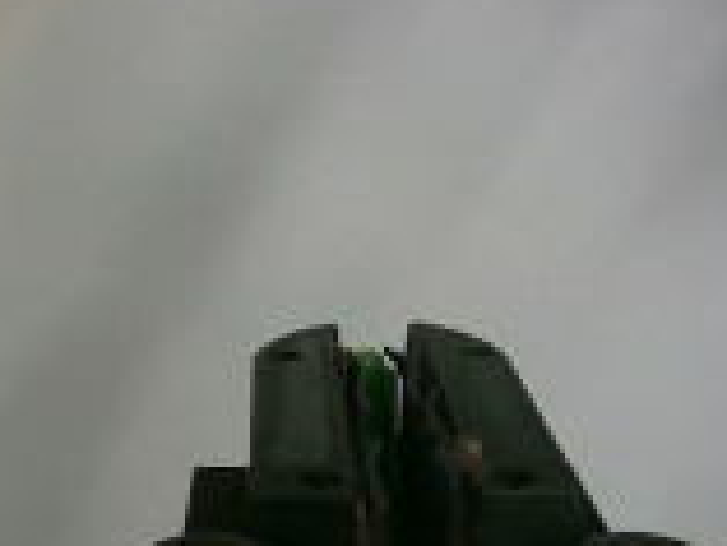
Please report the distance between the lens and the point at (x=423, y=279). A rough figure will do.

Approximately 0.27 metres.

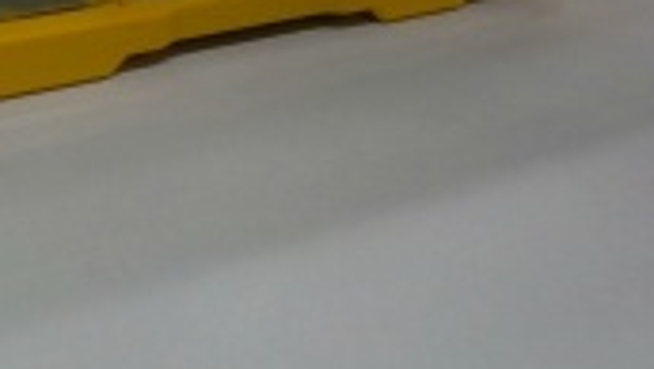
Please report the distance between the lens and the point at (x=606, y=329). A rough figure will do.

Approximately 0.26 metres.

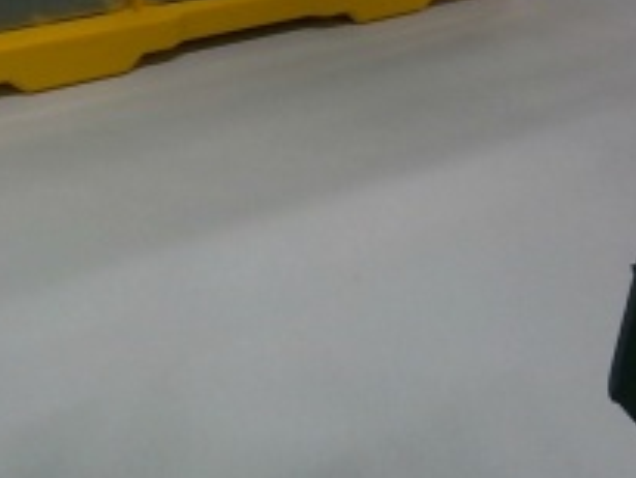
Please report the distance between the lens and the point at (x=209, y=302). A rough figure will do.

Approximately 0.21 metres.

